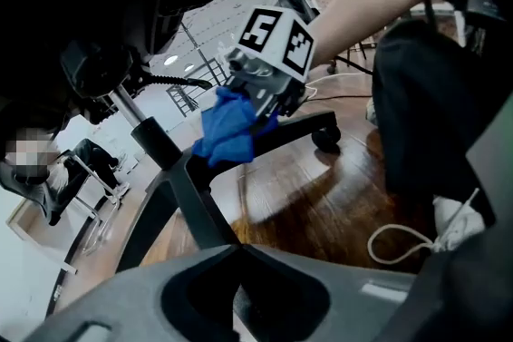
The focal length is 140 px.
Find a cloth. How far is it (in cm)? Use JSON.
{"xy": [227, 124], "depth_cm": 15.8}
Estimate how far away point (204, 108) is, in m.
0.183
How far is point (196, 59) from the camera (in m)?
2.830
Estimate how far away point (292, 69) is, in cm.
12.5
